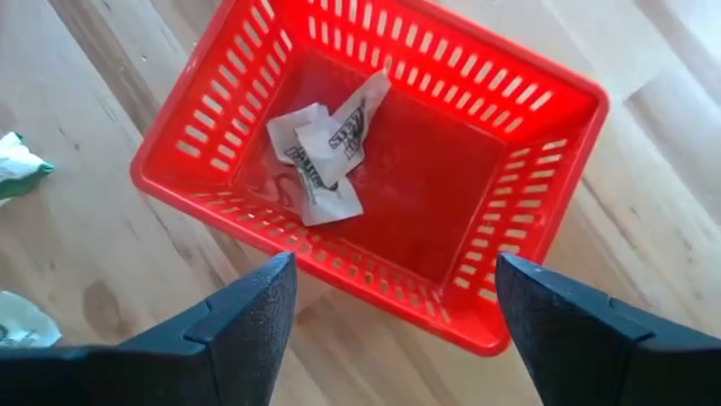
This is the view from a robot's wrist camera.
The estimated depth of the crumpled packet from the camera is 0.18 m.
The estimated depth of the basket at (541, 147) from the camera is 0.16 m.
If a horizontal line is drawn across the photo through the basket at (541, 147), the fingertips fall below it.
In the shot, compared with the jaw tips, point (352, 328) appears lower.
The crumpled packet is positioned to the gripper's left.
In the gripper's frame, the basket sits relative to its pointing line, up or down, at 0.02 m up.
